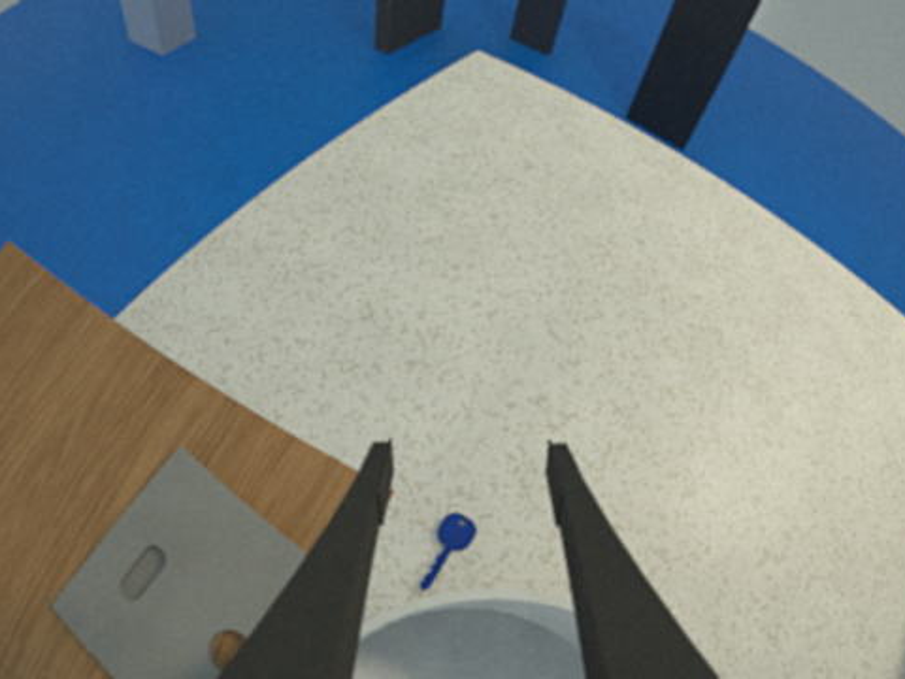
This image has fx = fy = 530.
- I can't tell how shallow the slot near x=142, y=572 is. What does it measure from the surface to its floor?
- 0.3 inches
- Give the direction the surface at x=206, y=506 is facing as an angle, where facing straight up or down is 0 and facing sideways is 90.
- 0°
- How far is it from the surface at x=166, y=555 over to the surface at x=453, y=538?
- 6.9 inches
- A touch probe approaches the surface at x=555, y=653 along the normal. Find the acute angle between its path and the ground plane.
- 90°
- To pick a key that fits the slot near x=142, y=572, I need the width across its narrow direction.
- 0.7 inches
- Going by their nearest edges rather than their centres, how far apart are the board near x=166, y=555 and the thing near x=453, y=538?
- 1.7 inches
